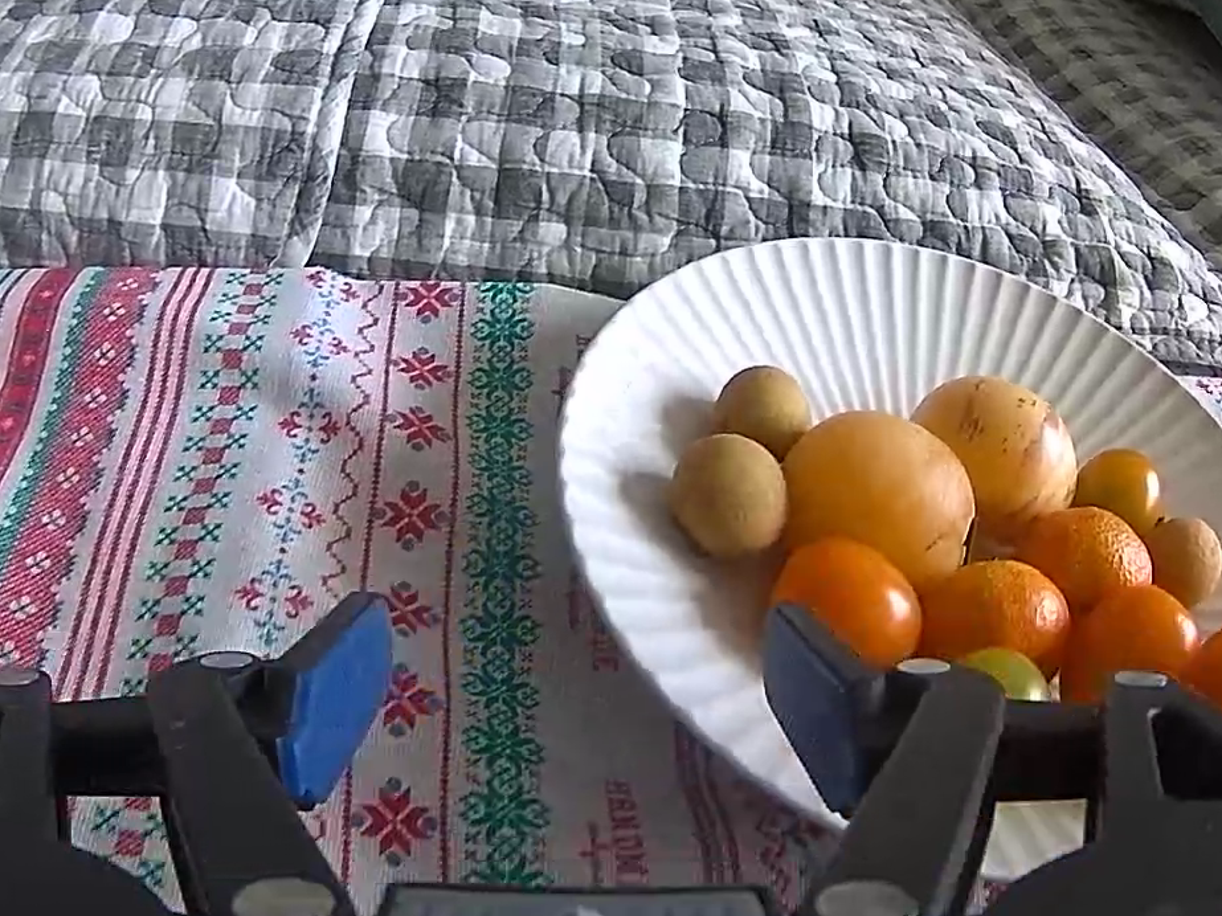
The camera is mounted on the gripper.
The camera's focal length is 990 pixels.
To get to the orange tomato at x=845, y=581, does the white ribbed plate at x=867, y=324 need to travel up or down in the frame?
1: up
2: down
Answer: 2
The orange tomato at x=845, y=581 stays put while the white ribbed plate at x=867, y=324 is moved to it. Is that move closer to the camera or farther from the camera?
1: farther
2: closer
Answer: 2
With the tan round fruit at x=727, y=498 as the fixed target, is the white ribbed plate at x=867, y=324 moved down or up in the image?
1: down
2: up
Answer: 1
